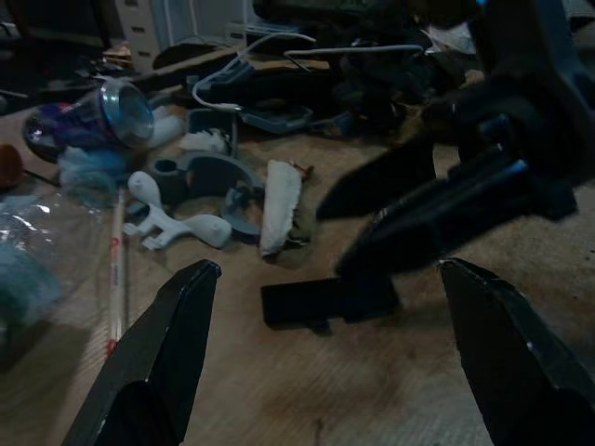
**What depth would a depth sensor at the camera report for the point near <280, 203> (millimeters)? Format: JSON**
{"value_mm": 285}

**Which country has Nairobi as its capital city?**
Kenya

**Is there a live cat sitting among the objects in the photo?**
No, there is no cat.

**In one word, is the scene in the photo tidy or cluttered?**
Cluttered

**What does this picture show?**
A dimly lit, messy tan surface holds a can, clear plastic, grey and white plastic parts, a thin stick and a small black object, with dark gripper parts in the foreground.

